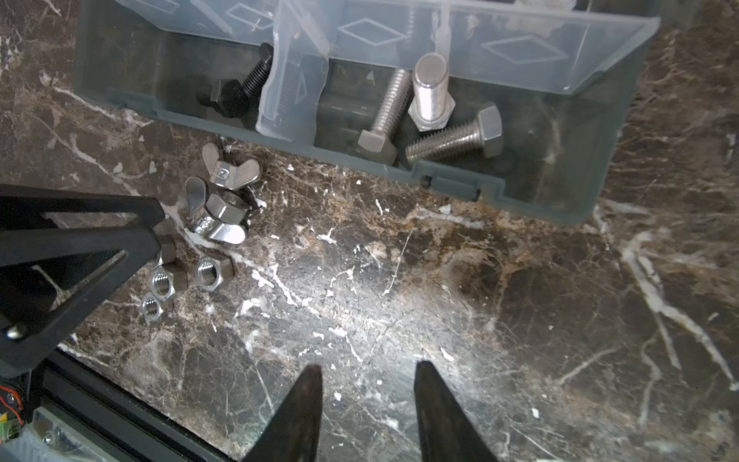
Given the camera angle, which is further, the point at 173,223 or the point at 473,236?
the point at 173,223

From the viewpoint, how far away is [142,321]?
0.750 feet

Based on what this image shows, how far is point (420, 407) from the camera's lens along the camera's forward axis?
0.086m

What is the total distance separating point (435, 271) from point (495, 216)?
0.047 metres

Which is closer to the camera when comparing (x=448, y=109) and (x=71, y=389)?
(x=448, y=109)

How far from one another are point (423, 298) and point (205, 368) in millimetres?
187

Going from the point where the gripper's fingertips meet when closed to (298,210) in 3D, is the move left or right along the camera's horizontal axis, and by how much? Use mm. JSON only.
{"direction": "left", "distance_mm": 50}

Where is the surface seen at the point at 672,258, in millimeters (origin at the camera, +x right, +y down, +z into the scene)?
(158, 14, 135)

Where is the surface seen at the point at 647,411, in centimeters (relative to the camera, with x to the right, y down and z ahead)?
(15.1, 9.3, 14.1)

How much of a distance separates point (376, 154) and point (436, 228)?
0.057m

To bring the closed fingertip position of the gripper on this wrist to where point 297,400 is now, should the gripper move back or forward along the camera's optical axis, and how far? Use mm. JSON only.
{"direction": "back", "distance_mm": 21}

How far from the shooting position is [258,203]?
195 mm

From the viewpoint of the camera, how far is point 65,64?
23.7 cm

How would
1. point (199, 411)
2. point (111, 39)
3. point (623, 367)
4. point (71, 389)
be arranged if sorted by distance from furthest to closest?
point (71, 389) > point (199, 411) > point (111, 39) > point (623, 367)

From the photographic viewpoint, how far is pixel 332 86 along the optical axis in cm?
17.4

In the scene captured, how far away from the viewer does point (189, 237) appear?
212 millimetres

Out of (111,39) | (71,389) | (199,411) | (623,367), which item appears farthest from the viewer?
(71,389)

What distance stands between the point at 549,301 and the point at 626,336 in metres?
0.041

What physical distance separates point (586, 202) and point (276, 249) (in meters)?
0.180

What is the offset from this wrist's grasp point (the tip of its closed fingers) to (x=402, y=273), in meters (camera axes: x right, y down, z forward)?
(0.023, -0.023, 0.076)

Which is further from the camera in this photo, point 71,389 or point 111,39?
point 71,389

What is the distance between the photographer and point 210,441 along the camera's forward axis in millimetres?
216

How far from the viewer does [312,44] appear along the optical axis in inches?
5.79

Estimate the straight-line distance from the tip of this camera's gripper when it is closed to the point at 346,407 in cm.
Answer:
11.3

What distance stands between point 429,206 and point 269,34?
141 millimetres

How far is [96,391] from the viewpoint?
0.812 ft

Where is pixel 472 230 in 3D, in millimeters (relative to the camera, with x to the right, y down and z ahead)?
(63, 0, 158)
